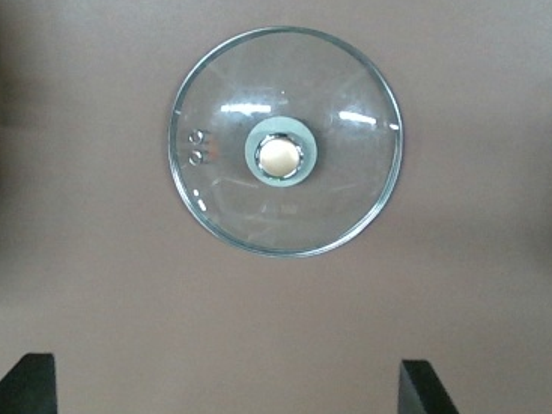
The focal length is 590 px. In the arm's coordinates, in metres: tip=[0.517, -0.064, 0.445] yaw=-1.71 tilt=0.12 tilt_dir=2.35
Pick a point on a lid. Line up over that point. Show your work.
Lid: pixel (285, 122)
Where the gripper would land: (283, 163)
Error right in the image ≈ 0.001 m
Error up in the image ≈ 0.035 m
Image right, in the arm's axes = (cos(yaw), sin(yaw)) = (cos(-1.71), sin(-1.71)) = (-0.139, -0.990)
Image up, in the arm's axes = (-sin(yaw), cos(yaw)) = (0.990, -0.139)
Move = error right × image right + error up × image up = 0.001 × (-0.139, -0.990) + 0.035 × (0.990, -0.139) = (0.035, -0.006) m
Target = tip + move = (0.517, -0.064) + (0.035, -0.006) = (0.552, -0.070) m
Length of the move = √(0.035² + (-0.006)²) = 0.036 m
Lined up already (within 0.02 m)? 0.036 ≥ 0.02, so no
